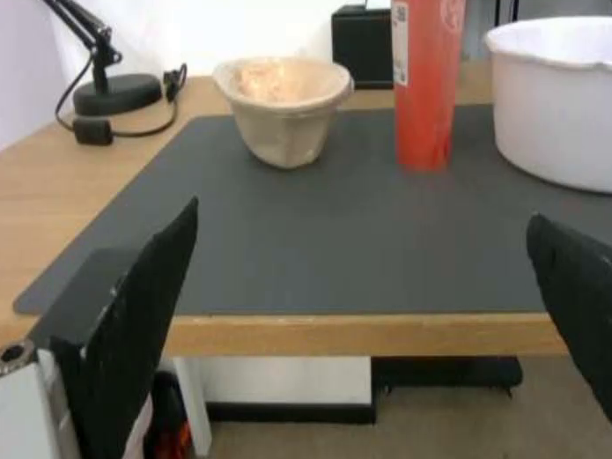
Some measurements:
<question>Would you say the point at (3, 458) lies more than 10 cm from where the camera is?</question>
<answer>no</answer>
<question>Give me the range from the camera to the point at (28, 116). In cm, please.</question>
<answer>roughly 108.7 cm</answer>
<question>i need the depth for the point at (294, 424)
In cm, please.</question>
<answer>roughly 128.6 cm</answer>
<question>Has the point at (448, 207) got more than 28 cm of space between it and the camera?</question>
<answer>yes</answer>
<question>From the point at (553, 188), how far is the point at (28, 116) (cm)?</question>
<answer>roughly 116.6 cm</answer>
<question>What distance is the point at (248, 451) from the camera at (cm)?</question>
<answer>roughly 123.1 cm</answer>
<question>I want to know how far the point at (553, 188) is from the camera. In cm, please.</question>
<answer>roughly 39.1 cm</answer>
<question>Taking depth into account, what's the distance between the point at (448, 207) and the point at (113, 173) (cm)?</question>
<answer>roughly 38.1 cm</answer>
